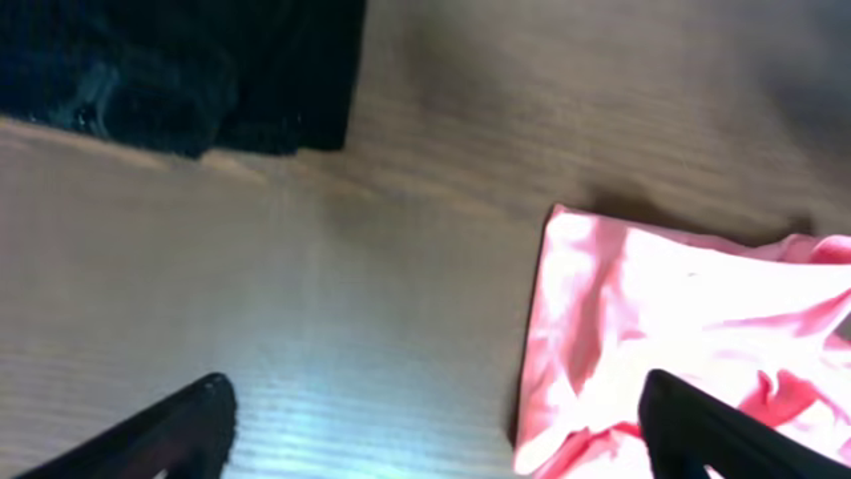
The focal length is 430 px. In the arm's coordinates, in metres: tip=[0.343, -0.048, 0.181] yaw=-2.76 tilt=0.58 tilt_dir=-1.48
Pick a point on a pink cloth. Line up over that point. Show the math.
Pink cloth: pixel (698, 306)
Going straight down, the gripper lands at: (373, 319)
Offset right in the picture ≈ 0.193 m
Offset up in the picture ≈ 0.011 m
Picture right, in the arm's axes = (cos(yaw), sin(yaw)) = (cos(-2.76), sin(-2.76)) = (-0.928, -0.372)
Picture up, in the arm's axes = (-sin(yaw), cos(yaw)) = (0.372, -0.928)
Move = offset right × picture right + offset up × picture up = 0.193 × (-0.928, -0.372) + 0.011 × (0.372, -0.928) = (-0.175, -0.082) m
New position = tip + move = (0.343, -0.048) + (-0.175, -0.082) = (0.168, -0.130) m
Distance to move = √((-0.175)² + (-0.082)²) = 0.193 m
Lined up to begin with (within 0.02 m)? 0.193 ≥ 0.02, so no
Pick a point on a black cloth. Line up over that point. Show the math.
Black cloth: pixel (178, 77)
Going straight down, the gripper lands at: (373, 319)
Offset right in the picture ≈ -0.111 m
Offset up in the picture ≈ 0.134 m
Picture right, in the arm's axes = (cos(yaw), sin(yaw)) = (cos(-2.76), sin(-2.76)) = (-0.928, -0.372)
Picture up, in the arm's axes = (-sin(yaw), cos(yaw)) = (0.372, -0.928)
Move = offset right × picture right + offset up × picture up = -0.111 × (-0.928, -0.372) + 0.134 × (0.372, -0.928) = (0.153, -0.083) m
New position = tip + move = (0.343, -0.048) + (0.153, -0.083) = (0.496, -0.131) m
Distance to move = √(0.153² + (-0.083)²) = 0.174 m
Lined up to begin with (within 0.02 m)? 0.174 ≥ 0.02, so no
